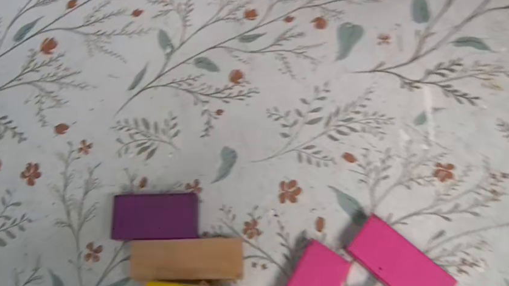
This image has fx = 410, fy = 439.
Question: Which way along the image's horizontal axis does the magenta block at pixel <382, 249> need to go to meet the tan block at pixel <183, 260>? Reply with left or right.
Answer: left

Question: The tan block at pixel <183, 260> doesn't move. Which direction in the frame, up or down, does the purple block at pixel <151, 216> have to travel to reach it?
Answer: down

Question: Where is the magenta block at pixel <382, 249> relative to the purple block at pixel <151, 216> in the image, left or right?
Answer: right

